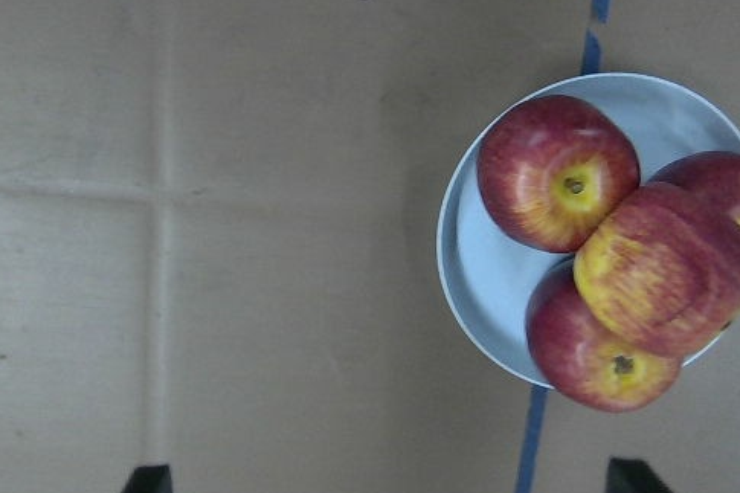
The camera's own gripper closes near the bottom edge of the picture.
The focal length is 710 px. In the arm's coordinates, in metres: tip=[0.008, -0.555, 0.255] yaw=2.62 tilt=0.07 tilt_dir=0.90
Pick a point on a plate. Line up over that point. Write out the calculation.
Plate: at (490, 272)
Spot straight below the gripper: (359, 252)
Error right in the picture ≈ 0.075 m
Error up in the picture ≈ -0.012 m
Picture right, in the arm's axes = (cos(yaw), sin(yaw)) = (cos(2.62), sin(2.62)) = (-0.867, 0.498)
Picture up, in the arm's axes = (-sin(yaw), cos(yaw)) = (-0.498, -0.867)
Move = error right * picture right + error up * picture up = 0.075 * (-0.867, 0.498) + (-0.012) * (-0.498, -0.867) = (-0.059, 0.048) m
Target = tip + move = (0.008, -0.555) + (-0.059, 0.048) = (-0.051, -0.507) m
Length of the move = sqrt((-0.059)^2 + 0.048^2) = 0.076 m
Lined up to begin with (within 0.02 m)? 0.076 >= 0.02, so no
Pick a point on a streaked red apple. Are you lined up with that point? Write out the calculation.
Streaked red apple: at (582, 359)
Spot straight below the gripper: (359, 252)
Error right in the picture ≈ 0.111 m
Error up in the picture ≈ -0.045 m
Picture right, in the arm's axes = (cos(yaw), sin(yaw)) = (cos(2.62), sin(2.62)) = (-0.867, 0.498)
Picture up, in the arm's axes = (-sin(yaw), cos(yaw)) = (-0.498, -0.867)
Move = error right * picture right + error up * picture up = 0.111 * (-0.867, 0.498) + (-0.045) * (-0.498, -0.867) = (-0.074, 0.094) m
Target = tip + move = (0.008, -0.555) + (-0.074, 0.094) = (-0.066, -0.461) m
Length of the move = sqrt((-0.074)^2 + 0.094^2) = 0.120 m
Lined up (within 0.02 m)? 0.120 >= 0.02, so no
